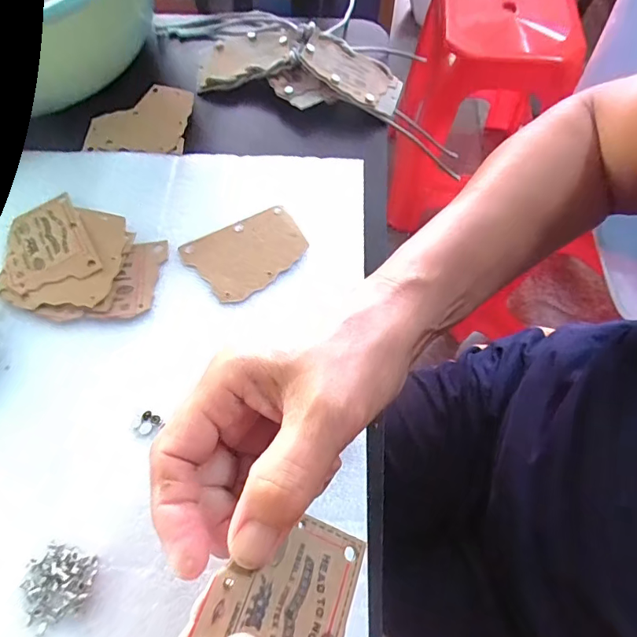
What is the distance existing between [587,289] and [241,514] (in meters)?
1.173

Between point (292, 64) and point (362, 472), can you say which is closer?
point (362, 472)

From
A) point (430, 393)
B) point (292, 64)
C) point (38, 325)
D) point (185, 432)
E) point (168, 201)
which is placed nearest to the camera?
point (185, 432)

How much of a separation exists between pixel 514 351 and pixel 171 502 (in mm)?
363

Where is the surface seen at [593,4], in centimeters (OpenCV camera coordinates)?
(89.3, -102.1, 145.9)

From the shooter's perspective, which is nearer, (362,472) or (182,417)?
(182,417)

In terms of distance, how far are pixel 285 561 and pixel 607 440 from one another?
0.218 meters

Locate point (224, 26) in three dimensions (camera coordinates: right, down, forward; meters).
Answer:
(-0.089, -0.275, 0.423)

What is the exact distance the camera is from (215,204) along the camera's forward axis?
1.057 feet

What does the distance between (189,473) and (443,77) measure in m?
1.090

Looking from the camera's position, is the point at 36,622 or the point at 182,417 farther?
the point at 36,622

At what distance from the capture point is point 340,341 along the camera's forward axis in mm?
179

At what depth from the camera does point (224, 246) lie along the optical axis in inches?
11.94

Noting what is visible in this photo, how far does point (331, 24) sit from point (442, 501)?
17.93 inches

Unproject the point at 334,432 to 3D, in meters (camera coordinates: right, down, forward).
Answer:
(0.006, 0.041, 0.161)

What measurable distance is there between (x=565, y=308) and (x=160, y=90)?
1.072 meters

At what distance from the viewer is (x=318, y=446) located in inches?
6.25

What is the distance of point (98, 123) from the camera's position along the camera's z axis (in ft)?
1.215

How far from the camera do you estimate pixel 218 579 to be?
15.6 cm

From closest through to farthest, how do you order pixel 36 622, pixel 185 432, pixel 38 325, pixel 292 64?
pixel 185 432
pixel 36 622
pixel 38 325
pixel 292 64

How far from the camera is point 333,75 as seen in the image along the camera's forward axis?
352mm

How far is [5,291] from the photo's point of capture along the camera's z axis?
288 mm

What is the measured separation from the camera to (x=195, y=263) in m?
0.298
